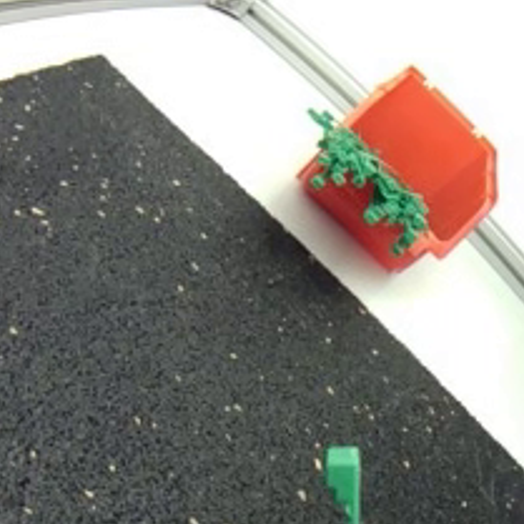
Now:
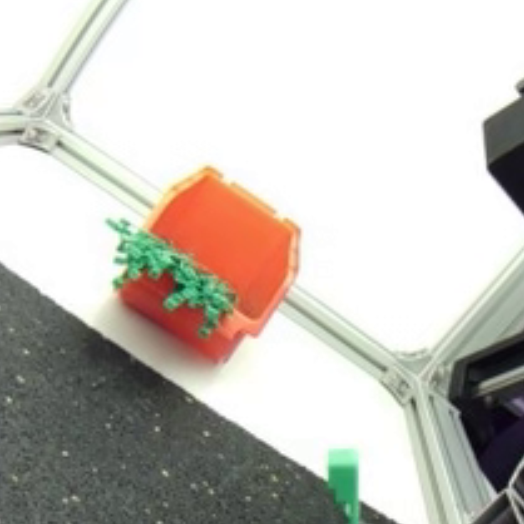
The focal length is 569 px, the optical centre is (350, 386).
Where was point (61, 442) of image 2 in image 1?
[230, 342]
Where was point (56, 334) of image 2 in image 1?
[236, 220]
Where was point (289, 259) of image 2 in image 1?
[485, 184]
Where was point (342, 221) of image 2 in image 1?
out of view
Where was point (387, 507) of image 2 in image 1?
out of view
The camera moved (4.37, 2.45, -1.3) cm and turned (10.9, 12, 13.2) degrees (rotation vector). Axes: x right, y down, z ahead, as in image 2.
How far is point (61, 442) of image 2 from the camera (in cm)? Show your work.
Match in image 1: (230, 342)
Lens distortion: too large to triangulate
Depth by eye ≈ 31.4 cm
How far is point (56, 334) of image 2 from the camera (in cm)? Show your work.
Match in image 1: (236, 220)
Lens distortion: too large to triangulate
Depth by eye ≈ 38.6 cm
